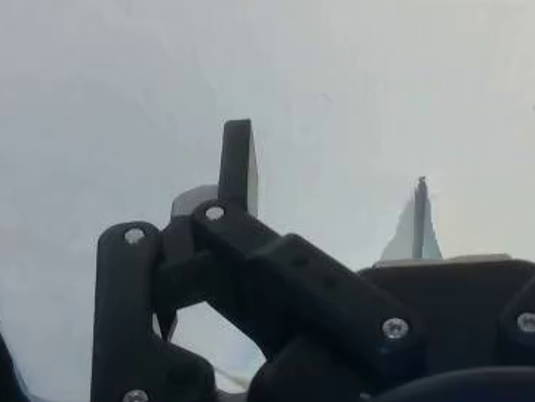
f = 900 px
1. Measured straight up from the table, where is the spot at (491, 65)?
It's 0 mm up.
